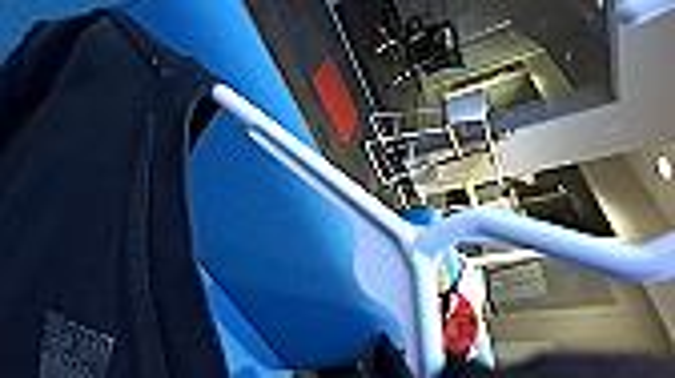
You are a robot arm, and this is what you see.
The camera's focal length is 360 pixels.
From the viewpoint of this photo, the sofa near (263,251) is 75 centimetres away.
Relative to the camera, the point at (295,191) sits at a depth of 66 centimetres.
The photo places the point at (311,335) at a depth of 86 centimetres.
